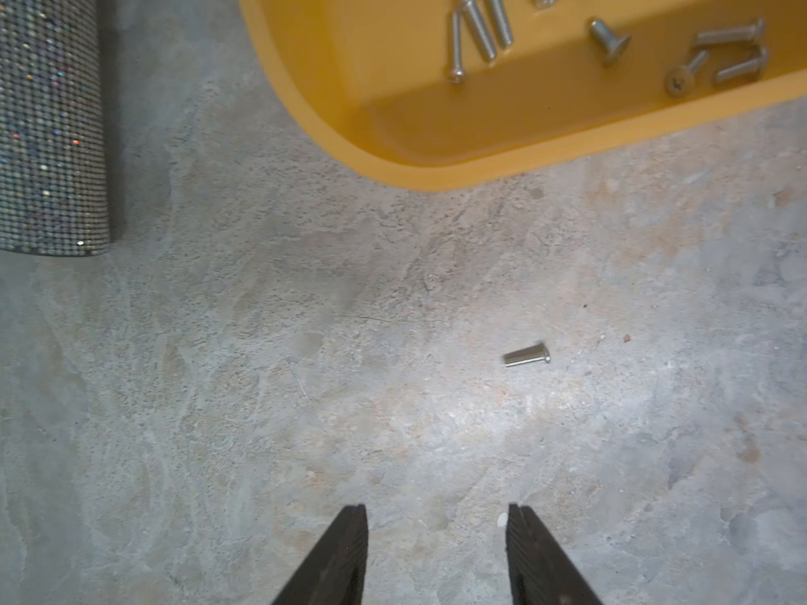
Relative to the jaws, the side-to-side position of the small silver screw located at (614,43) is 3 inches right.
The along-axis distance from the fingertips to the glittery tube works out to 3 inches.
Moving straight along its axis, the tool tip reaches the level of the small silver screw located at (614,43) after 4 inches.
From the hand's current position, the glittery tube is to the left.
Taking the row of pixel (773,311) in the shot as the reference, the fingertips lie below it.
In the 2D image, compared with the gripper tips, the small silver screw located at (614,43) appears higher.
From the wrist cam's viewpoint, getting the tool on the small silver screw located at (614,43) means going up.
